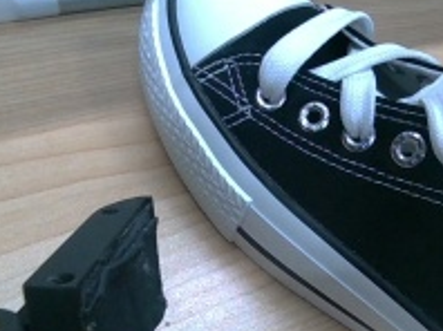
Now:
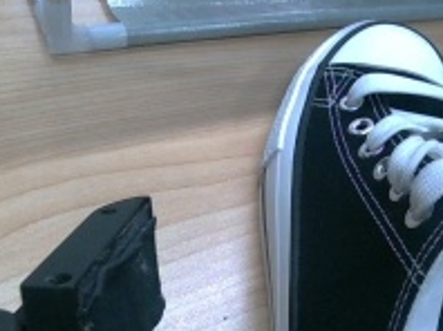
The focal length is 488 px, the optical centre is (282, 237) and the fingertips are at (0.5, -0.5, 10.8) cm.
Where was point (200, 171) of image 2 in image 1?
[140, 154]
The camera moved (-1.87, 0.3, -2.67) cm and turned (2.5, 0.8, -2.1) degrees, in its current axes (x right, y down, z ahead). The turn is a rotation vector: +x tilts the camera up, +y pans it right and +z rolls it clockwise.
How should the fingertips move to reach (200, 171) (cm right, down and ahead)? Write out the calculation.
Same point in image 1: (140, 154)
Lens distortion: small
Without the rotation = (140, 154) rotated by (-2.5, -0.8, 2.1) degrees = (136, 170)
Parallax in x = 136 - 200 = -64 px
Pixels from centre = 136 - 282 = -146 px
Depth = (focal length · move right - pixels from centre · move ahead) / parallax = (488 · (-1.87) - (-146) · (-2.67)) / (-64) = (-912.56 - 389.82) / (-64) = -1302.38 / (-64) = 20.3 cm
Right of the camera = (x - centre x) · depth / focal length = (200 - 282) · 20.3 / 488 = -3.4 cm
Down from the camera = (y - centre y) · depth / focal length = (171 - 237) · 20.3 / 488 = -2.7 cm
Offset = (right, down, depth) - fingertips = (-3.4, -2.7, 20.3) - (0.5, -0.5, 10.8) = (-3.9, -2.2, 9.5) cm
Would the fingertips close on that exact spot? no
